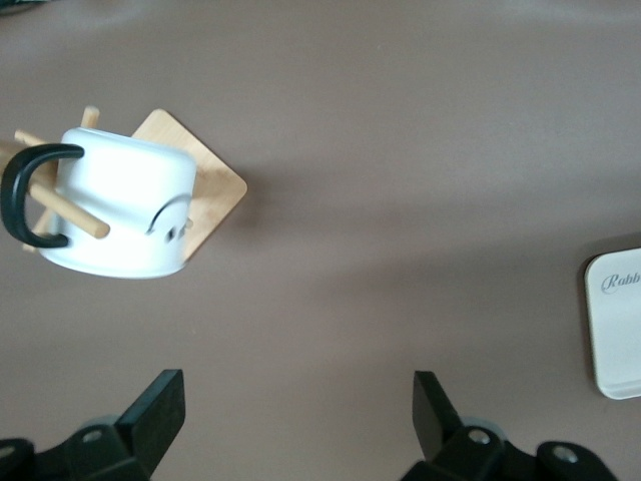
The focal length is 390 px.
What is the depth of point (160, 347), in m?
0.55
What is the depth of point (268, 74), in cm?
52.2
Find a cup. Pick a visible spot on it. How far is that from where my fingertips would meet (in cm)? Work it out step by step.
Where the fingertips would meet: pixel (299, 391), depth ~ 16.4 cm
Cup: pixel (134, 182), depth ~ 24.4 cm
Forward = object depth - fingertip depth = 24.4 - 16.4 = 8.0 cm
Right of the fingertips ~ -10.9 cm
Down from the fingertips ~ -10.1 cm
Distance = sqrt(forward**2 + right**2 + down**2) = sqrt(8.0**2 + (-10.9)**2 + (-10.1)**2) = 16.9 cm
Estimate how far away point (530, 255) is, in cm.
56.0
